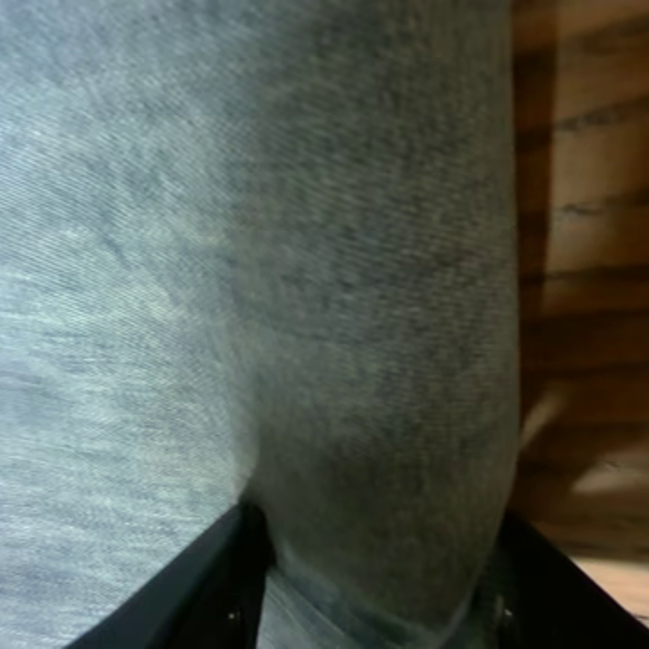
1. To point the jaws dead-on at the jeans at (155, 226), how much should they move horizontally and vertically in the gripper frame?
A: left by 3 centimeters, down by 5 centimeters
B: right by 3 centimeters, down by 5 centimeters
C: right by 3 centimeters, up by 5 centimeters
D: left by 3 centimeters, up by 5 centimeters
D: left by 3 centimeters, up by 5 centimeters
2. How far ahead, along the approach direction, is the jeans at (155, 226) from the gripper fingers?
A: 2 centimeters
B: 1 centimeter
A: 2 centimeters
